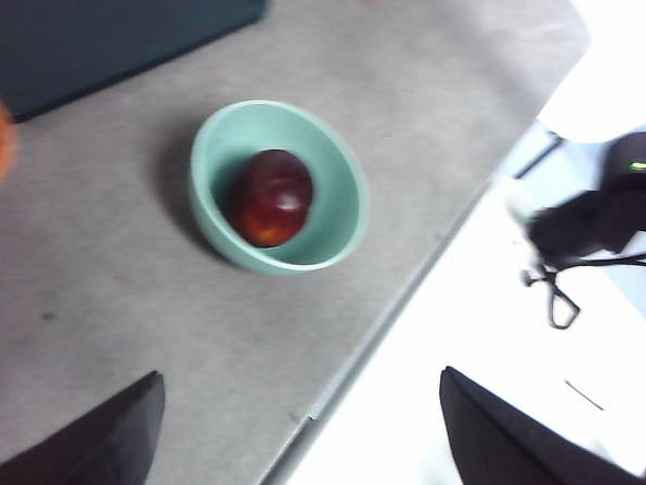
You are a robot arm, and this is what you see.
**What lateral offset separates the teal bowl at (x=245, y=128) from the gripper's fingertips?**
Left 4.1 cm.

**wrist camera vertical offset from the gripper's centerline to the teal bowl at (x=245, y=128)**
Up 3.8 cm.

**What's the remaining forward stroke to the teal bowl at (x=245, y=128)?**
24.8 cm.

